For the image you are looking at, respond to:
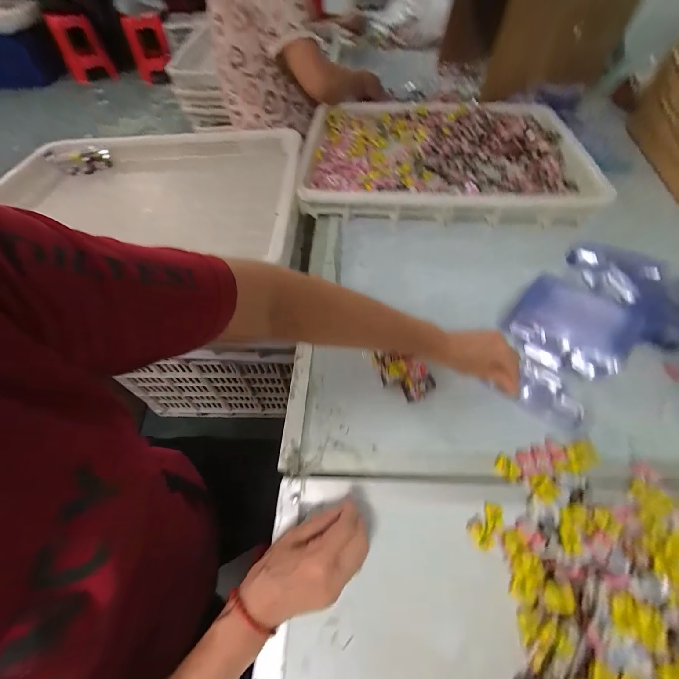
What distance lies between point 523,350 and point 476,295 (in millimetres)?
244

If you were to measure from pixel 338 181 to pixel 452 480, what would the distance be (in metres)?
0.618

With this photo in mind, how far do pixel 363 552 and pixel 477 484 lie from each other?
0.501 ft

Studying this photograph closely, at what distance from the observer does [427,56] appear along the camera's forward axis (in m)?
1.358

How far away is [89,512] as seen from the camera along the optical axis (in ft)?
0.679

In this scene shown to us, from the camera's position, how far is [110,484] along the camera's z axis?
0.230 meters

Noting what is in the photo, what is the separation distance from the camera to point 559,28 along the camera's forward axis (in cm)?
93.4

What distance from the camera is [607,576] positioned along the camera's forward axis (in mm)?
279

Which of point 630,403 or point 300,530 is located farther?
point 630,403

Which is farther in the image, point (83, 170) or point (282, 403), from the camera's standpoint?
point (282, 403)

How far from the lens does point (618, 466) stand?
35.3 centimetres

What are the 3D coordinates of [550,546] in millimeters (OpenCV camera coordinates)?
(216, 211, 308)

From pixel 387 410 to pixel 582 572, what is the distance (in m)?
0.249

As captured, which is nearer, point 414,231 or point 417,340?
point 417,340

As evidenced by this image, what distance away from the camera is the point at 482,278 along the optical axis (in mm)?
634

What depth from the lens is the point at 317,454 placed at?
0.380 meters

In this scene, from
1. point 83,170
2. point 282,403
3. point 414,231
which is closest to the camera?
point 414,231

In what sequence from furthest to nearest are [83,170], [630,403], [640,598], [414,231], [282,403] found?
[282,403] → [83,170] → [414,231] → [630,403] → [640,598]

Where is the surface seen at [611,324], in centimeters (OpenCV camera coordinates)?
(38.7, -2.0, 43.2)

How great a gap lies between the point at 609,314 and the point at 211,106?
1.415 metres

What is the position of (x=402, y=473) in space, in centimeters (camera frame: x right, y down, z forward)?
(7.6, 16.0, 36.5)

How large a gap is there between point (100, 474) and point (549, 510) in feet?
1.379

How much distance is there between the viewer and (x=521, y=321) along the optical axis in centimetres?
43.4
